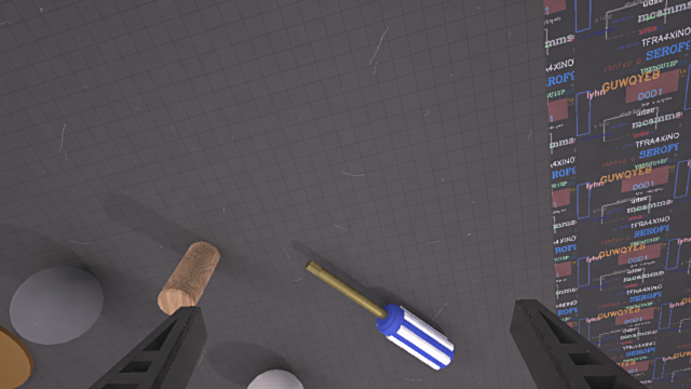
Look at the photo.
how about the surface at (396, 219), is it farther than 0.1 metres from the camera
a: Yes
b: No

a

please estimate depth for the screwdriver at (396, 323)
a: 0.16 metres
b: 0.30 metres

b

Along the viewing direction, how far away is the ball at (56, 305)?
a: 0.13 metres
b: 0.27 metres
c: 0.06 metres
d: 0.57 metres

b

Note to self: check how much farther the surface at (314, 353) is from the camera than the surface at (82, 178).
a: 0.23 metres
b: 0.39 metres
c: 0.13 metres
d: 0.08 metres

d

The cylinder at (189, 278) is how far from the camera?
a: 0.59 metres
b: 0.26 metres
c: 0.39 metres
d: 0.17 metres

b

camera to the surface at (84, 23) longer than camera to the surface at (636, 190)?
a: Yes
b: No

b

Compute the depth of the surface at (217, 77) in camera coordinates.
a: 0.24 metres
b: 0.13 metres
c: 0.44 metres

a

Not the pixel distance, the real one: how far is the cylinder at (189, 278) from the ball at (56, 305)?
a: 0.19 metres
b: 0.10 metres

b

